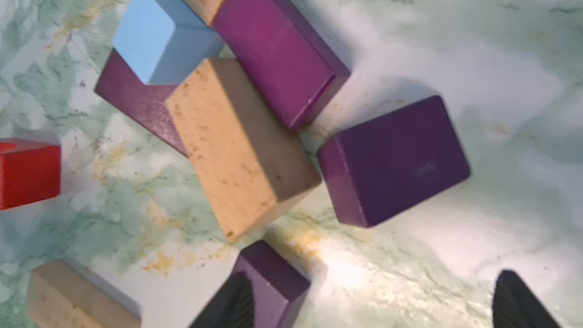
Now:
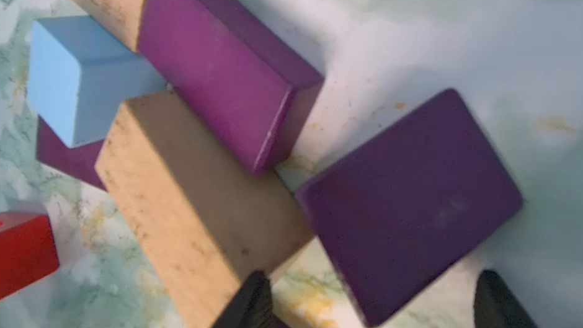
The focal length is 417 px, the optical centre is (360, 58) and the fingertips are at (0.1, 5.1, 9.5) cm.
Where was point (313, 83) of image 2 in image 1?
[344, 74]
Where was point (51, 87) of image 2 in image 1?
[142, 35]
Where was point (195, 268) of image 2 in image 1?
[240, 183]
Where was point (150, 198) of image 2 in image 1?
[212, 130]
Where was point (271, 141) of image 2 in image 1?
[308, 107]
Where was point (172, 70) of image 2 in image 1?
[238, 44]
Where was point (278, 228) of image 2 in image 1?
[298, 170]
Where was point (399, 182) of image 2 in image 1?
[396, 144]
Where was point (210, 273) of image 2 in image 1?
[252, 186]
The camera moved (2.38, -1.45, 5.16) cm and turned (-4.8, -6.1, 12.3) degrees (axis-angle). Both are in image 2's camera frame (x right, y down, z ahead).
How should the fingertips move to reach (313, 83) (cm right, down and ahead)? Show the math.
In image 1: (344, 74)
Lens distortion: small
With the camera's turn undone = (344, 74) rotated by (4.8, 6.1, -12.3) degrees = (388, 38)
Parallax in x = 388 − 313 = 75 px
Pixels from centre = 388 − 360 = 28 px
Depth = (focal length × move right − pixels from centre × move ahead) ÷ parallax = (417 × 2.38 − 28 × 5.16) ÷ 75 = (992.46 − 144.48) ÷ 75 = 847.98 ÷ 75 = 11.3 cm
Right of the camera = (x − centre x) × depth ÷ focal length = (313 − 360) × 11.3 ÷ 417 = -1.3 cm
Down from the camera = (y − centre y) × depth ÷ focal length = (83 − 58) × 11.3 ÷ 417 = 0.7 cm
Offset = (right, down, depth) − fingertips = (-1.3, 0.7, 11.3) − (0.1, 5.1, 9.5) = (-1.4, -4.4, 1.8) cm
Between the fingers? no
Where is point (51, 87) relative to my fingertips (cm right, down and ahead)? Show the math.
In image 1: (142, 35)
Lens distortion: small
With the camera's turn undone = (142, 35) rotated by (4.8, 6.1, -12.3) degrees = (191, 42)
Parallax in x = 191 − 51 = 140 px
Pixels from centre = 191 − 360 = -169 px
Depth = (focal length × move right − pixels from centre × move ahead) ÷ parallax = (417 × 2.38 − (-169) × 5.16) ÷ 140 = (992.46 − (-872.04)) ÷ 140 = 1864.5 ÷ 140 = 13.3 cm
Right of the camera = (x − centre x) × depth ÷ focal length = (51 − 360) × 13.3 ÷ 417 = -9.9 cm
Down from the camera = (y − centre y) × depth ÷ focal length = (87 − 58) × 13.3 ÷ 417 = 0.9 cm
Offset = (right, down, depth) − fingertips = (-9.9, 0.9, 13.3) − (0.1, 5.1, 9.5) = (-10.0, -4.2, 3.8) cm
Between the fingers? no
